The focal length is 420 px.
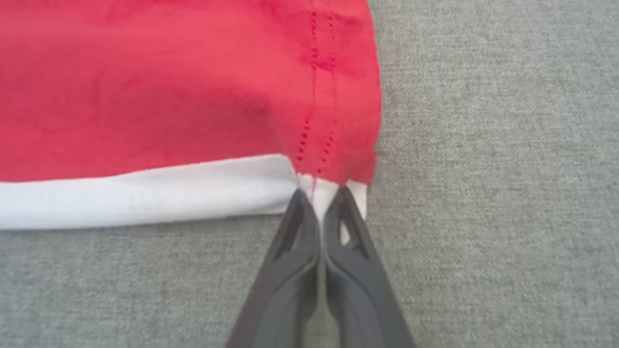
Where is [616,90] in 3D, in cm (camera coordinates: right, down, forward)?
(9.8, -2.7, 12.5)

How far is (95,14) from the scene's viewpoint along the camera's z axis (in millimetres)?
150

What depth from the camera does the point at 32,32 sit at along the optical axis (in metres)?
0.140

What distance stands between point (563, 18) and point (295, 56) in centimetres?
10.0

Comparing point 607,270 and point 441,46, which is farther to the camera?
point 441,46

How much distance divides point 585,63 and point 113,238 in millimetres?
157

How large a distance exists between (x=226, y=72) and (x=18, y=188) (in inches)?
2.86

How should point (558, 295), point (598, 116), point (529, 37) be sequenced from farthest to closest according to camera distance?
point (529, 37)
point (598, 116)
point (558, 295)

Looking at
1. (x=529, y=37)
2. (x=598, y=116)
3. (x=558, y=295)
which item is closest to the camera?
(x=558, y=295)

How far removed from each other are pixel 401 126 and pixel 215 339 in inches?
3.10

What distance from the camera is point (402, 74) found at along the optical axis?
137 millimetres

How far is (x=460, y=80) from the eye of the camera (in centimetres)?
13.3

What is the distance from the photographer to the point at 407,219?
11.0 cm

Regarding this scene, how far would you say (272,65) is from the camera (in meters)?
0.131

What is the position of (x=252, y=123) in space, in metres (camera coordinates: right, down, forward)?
(-0.016, -0.015, 0.123)

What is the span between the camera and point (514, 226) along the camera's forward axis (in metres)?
0.106

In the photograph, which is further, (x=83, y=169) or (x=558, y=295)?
(x=83, y=169)

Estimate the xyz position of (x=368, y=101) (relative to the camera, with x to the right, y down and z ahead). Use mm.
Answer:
(17, -21, 120)

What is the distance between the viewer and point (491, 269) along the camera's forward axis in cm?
10.1

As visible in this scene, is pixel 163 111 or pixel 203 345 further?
pixel 163 111

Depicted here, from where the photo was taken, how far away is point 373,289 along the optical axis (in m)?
0.073

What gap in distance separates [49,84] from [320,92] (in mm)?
86

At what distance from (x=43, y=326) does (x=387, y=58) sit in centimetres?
12.7
